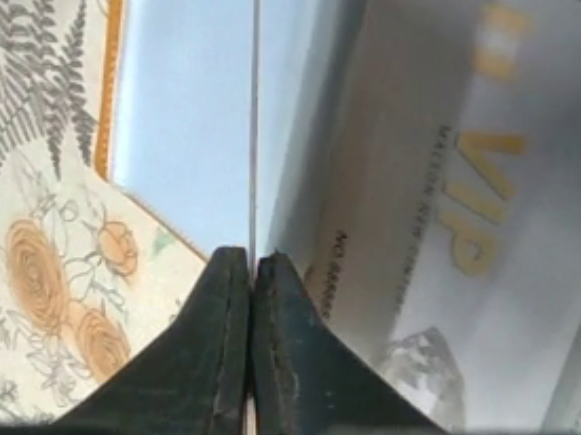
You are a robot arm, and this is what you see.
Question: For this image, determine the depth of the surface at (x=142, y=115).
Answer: ~21.7 centimeters

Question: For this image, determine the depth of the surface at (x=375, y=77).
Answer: ~16.0 centimeters

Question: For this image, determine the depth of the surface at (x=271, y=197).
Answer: ~19.4 centimeters

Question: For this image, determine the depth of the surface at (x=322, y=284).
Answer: ~18.4 centimeters

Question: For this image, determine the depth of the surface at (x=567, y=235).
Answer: ~13.9 centimeters

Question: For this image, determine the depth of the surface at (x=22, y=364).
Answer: ~32.9 centimeters

